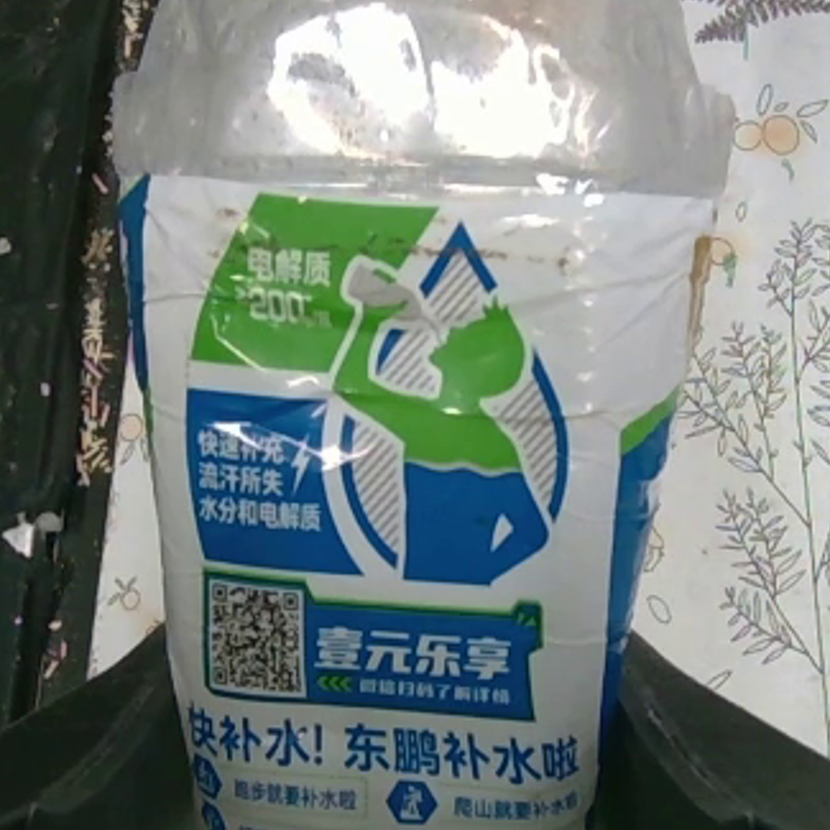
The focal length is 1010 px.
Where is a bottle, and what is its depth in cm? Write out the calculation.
Location: (422, 139)
Edges: (144, 389), (678, 389)
Span in pixels = 678 − 144 = 534 px
Physical span ≈ 4.9 cm
Distance = focal length × physical span ÷ span in pixels = 1010 × 4.9 ÷ 534 = 9.3 cm
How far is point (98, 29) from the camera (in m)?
0.34
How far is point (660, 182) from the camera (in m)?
0.09
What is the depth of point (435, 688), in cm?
9.3
